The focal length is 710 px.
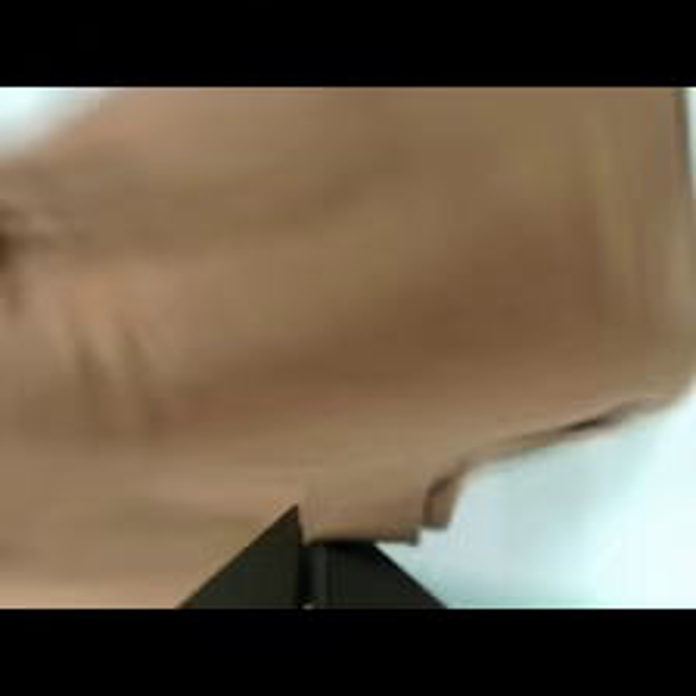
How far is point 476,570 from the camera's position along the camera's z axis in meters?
0.366

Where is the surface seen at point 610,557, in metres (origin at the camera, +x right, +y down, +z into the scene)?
(0.141, 0.079, 0.327)

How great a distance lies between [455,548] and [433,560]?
1.5 cm

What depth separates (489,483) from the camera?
1.165ft

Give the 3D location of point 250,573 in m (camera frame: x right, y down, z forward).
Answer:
(-0.011, 0.039, 0.147)

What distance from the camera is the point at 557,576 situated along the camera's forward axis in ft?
1.128

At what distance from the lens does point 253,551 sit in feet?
0.521

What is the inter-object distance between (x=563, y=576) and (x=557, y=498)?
0.039 metres

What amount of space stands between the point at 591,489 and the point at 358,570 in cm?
21.5

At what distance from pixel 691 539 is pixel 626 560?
30 millimetres

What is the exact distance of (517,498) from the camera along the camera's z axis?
0.348m

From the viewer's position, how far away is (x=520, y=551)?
352 mm

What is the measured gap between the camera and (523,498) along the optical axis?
34.6 centimetres

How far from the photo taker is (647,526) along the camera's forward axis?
1.032ft

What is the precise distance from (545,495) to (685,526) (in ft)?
0.195

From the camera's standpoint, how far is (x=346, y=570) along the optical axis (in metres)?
0.150

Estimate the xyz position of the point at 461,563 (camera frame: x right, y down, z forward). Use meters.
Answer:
(0.083, 0.092, 0.370)
